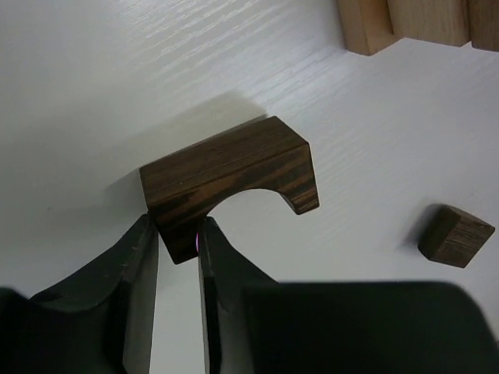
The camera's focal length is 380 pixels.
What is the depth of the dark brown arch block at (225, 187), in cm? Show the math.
Real span ≈ 5.9 cm
Endpoints: (153, 217), (310, 154)
Span in the image = √((310 - 153)² + (217 - 154)²) = 169 px
Depth = focal length · real span / span in the image = 380 · 5.9 / 169 = 13.3 cm
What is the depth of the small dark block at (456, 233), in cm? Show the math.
Real span ≈ 3.0 cm
Endpoints: (439, 262), (469, 214)
Span in the image = √((469 - 439)² + (262 - 214)²) = 57 px
Depth = focal length · real span / span in the image = 380 · 3.0 / 57 = 20.0 cm
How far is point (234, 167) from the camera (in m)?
0.132
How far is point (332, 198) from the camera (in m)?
0.187
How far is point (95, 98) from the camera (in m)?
0.134
